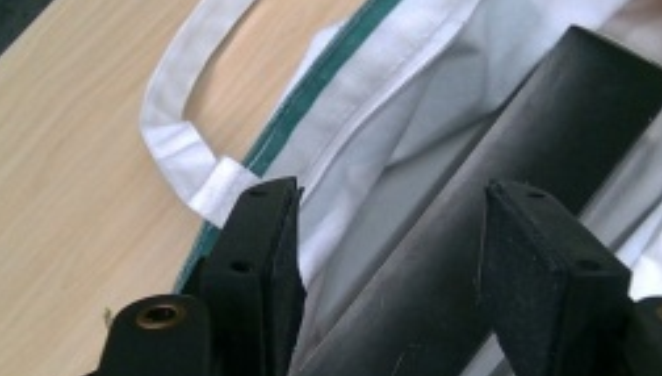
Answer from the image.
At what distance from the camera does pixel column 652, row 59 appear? 25.9 cm.
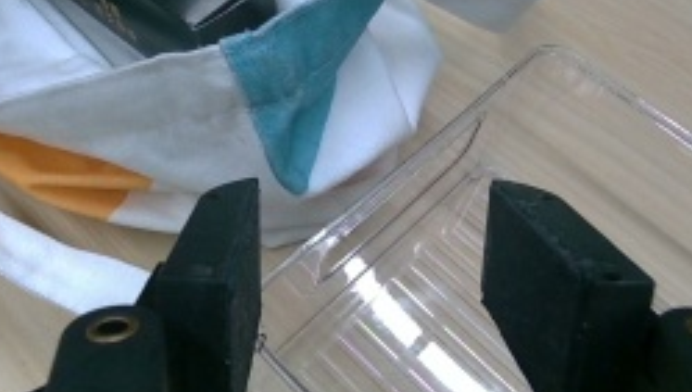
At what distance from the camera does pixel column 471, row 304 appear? 25.1 cm.
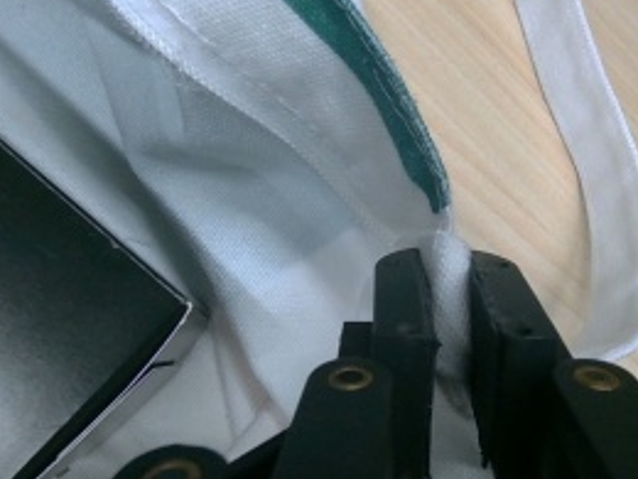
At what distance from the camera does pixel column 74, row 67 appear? 16.3 cm.
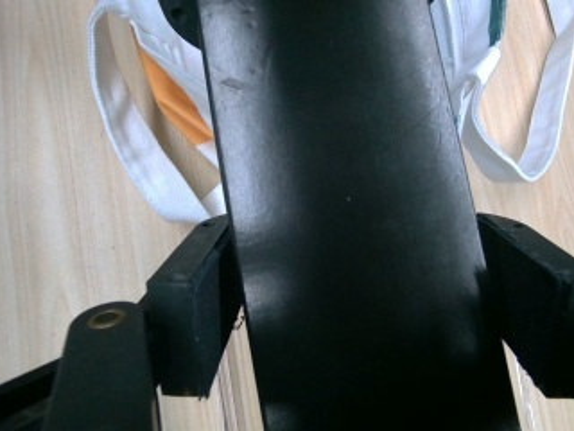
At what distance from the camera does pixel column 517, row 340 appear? 7.5 cm.
